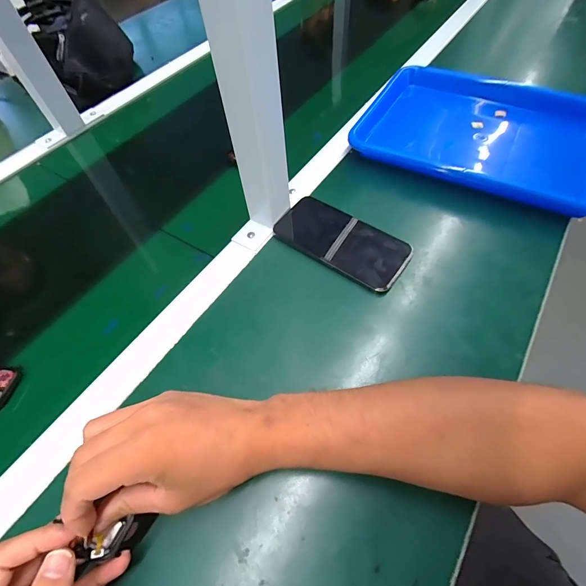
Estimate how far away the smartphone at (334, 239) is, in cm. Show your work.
Edge pixels: (285, 215), (401, 273)
Actual size parallel to the image plane ≈ 15.8 cm
Apparent size = √((401 - 285)² + (273 - 215)²) = 130 px
Focal length ≈ 330 px
Distance = focal length × actual size / apparent size = 330 × 15.8 / 130 = 40.1 cm
